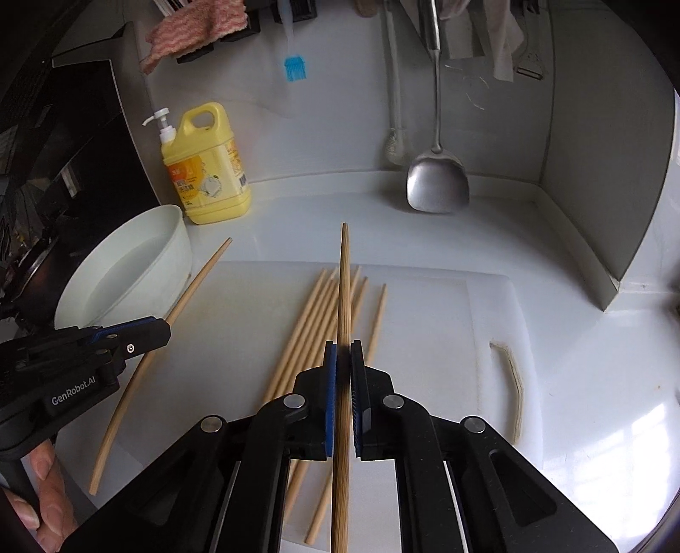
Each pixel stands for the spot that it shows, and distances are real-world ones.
Calculate the distance from the spot at pixel 437,357 to the spot at pixel 387,322. It comes to 5.6 cm.
what is distance of the spot at pixel 163,357 to the camera 23.6 cm or so.
How far away from the viewer does the spot at pixel 387,322 sit? Roughly 23.6 cm from the viewpoint.
In terms of distance to the camera, which is greater: the spot at pixel 250,314 or the spot at pixel 437,357? the spot at pixel 250,314
Which is the closer of the two, the spot at pixel 217,411 or the spot at pixel 274,76? The spot at pixel 217,411 is closest.
What's the depth of the spot at pixel 141,442 in this frame? About 16.7 cm from the camera.
From the spot at pixel 250,314, how far is the spot at pixel 274,76? ~37.8 cm
